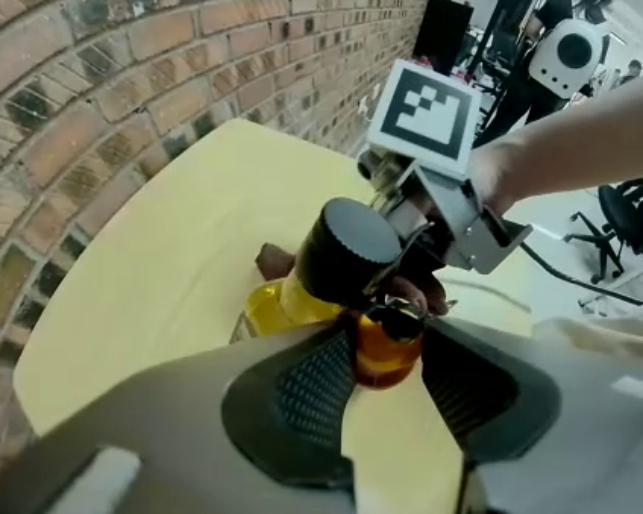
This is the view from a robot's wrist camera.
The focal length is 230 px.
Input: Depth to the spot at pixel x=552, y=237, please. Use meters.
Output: Approximately 1.115 m
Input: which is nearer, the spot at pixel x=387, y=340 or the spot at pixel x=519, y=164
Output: The spot at pixel x=387, y=340
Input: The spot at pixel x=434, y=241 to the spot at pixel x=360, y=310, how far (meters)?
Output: Approximately 0.091 m
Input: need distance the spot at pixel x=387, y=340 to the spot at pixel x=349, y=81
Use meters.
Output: Approximately 1.048 m
